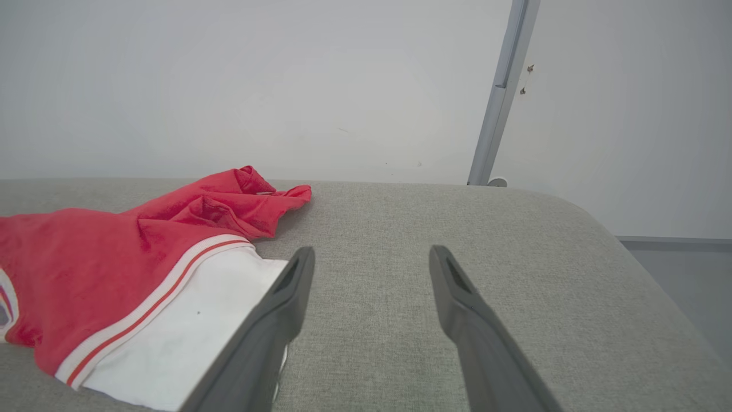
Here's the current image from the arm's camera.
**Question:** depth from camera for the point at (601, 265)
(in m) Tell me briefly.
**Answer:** 0.274 m, roughly.

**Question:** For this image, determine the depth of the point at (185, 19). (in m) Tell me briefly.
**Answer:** Its depth is about 0.408 m.

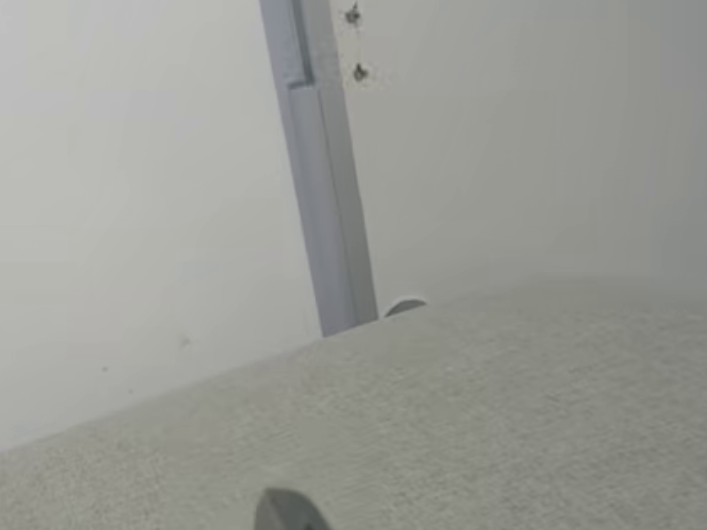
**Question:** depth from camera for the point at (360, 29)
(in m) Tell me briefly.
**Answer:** 0.648 m, roughly.

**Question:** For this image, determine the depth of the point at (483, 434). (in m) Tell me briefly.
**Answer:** Its depth is about 0.339 m.

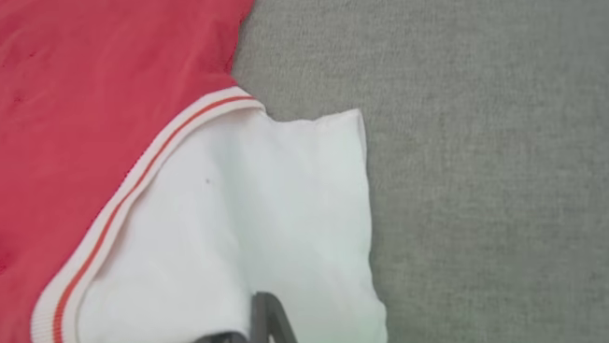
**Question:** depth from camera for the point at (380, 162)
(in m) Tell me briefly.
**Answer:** 0.197 m, roughly.

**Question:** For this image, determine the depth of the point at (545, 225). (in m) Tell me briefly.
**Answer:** Its depth is about 0.173 m.

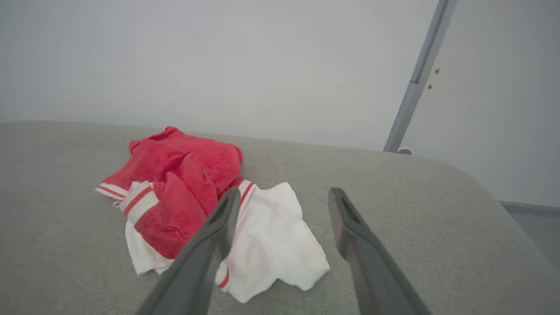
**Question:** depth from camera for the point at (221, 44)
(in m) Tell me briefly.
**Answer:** 0.476 m, roughly.

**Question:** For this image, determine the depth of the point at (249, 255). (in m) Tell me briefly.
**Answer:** Its depth is about 0.212 m.

